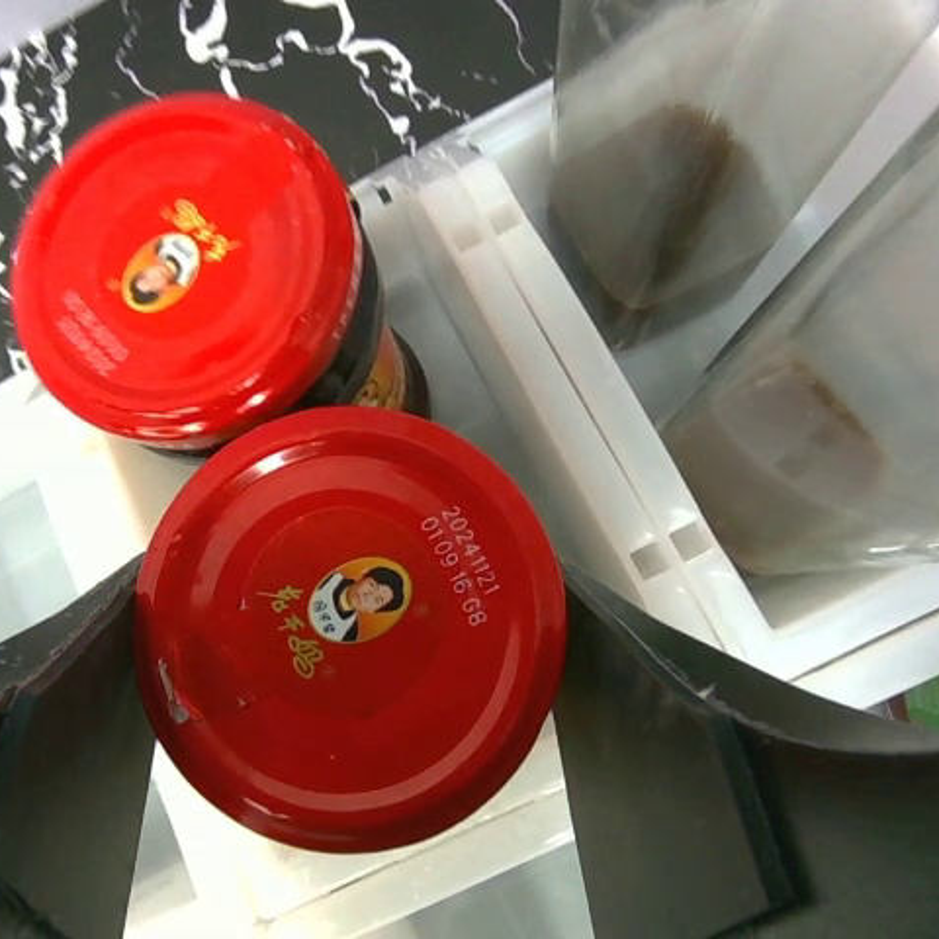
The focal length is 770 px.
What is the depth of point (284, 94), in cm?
29.5
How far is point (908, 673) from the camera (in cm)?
15.7
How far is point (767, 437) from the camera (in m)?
0.151
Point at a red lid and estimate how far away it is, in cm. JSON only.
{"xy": [351, 595], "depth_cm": 11.3}
